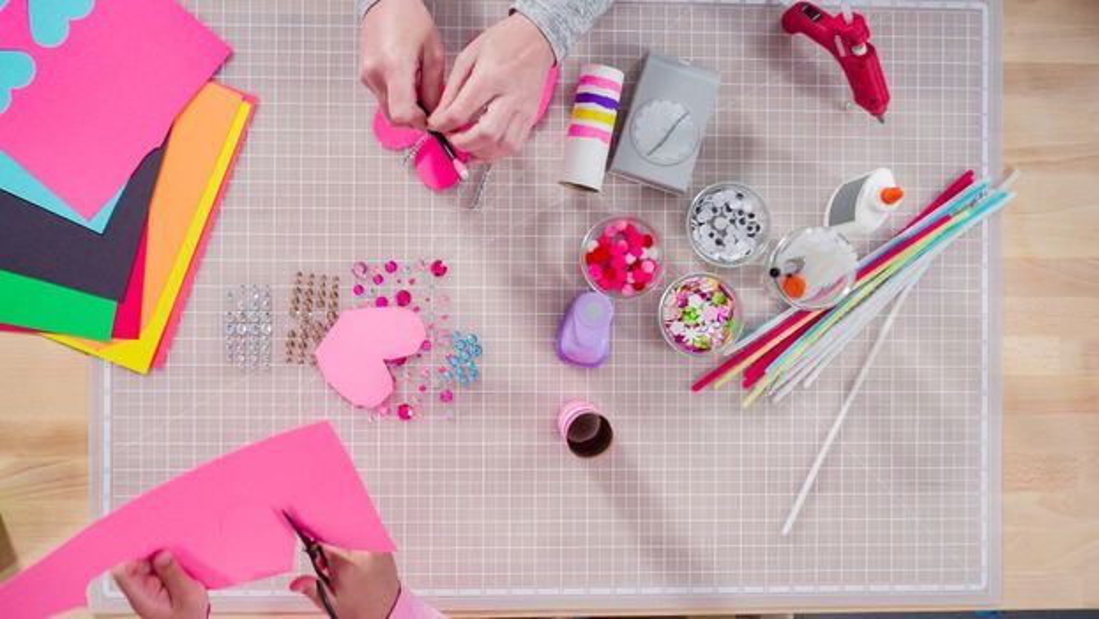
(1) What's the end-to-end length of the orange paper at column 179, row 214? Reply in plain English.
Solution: Maybe 286mm.
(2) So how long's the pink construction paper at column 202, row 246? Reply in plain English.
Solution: Roughly 280mm at its longest.
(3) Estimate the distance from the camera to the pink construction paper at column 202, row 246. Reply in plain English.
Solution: Roughly 1104mm from the viewpoint.
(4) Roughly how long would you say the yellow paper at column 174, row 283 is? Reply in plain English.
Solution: Best guess, 280mm.
